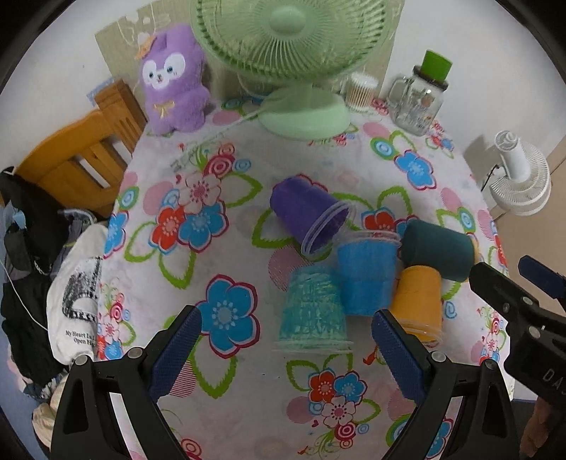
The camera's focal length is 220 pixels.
Operator: What is the true 3D distance from the spot at pixel (x=128, y=316) to the floral tablecloth at (x=219, y=247) in m? Digits only.
Robot: 0.168
Operator: Which is the closer of the two, the floral tablecloth at (x=219, y=247) or the spot at pixel (x=236, y=92)?
Robot: floral tablecloth at (x=219, y=247)
Operator: Work out how far the spot at pixel (x=463, y=214) is from the camera's viewpoint. Measure in m. Digits only.
Robot: 0.283
Operator: What's the distance from my viewpoint to the spot at pixel (x=371, y=250) in m? Digits only.
Robot: 0.193
